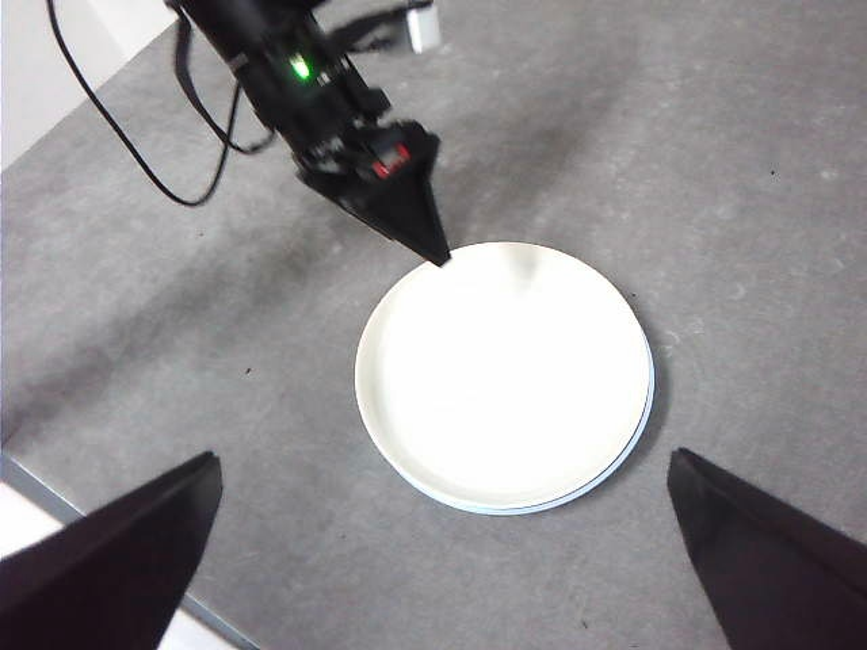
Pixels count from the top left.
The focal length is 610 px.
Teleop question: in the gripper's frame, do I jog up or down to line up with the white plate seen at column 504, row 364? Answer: down
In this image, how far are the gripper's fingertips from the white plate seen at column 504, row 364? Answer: 33.1 centimeters
